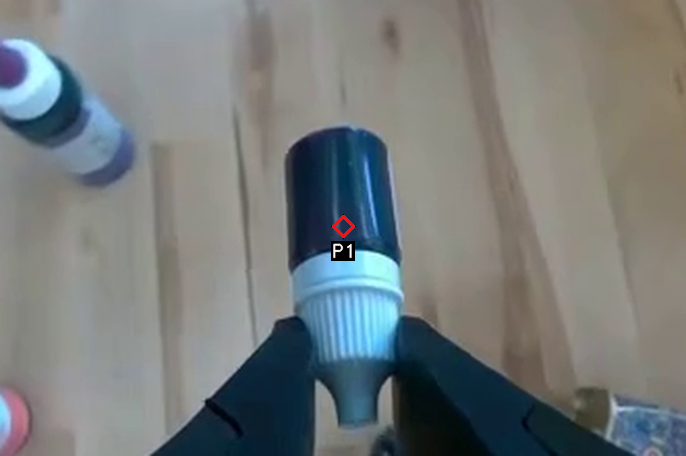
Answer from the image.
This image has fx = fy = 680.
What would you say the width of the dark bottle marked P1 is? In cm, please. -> 1.7 cm
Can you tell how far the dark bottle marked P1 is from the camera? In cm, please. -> 10.9 cm
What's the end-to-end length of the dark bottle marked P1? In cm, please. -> 5.0 cm
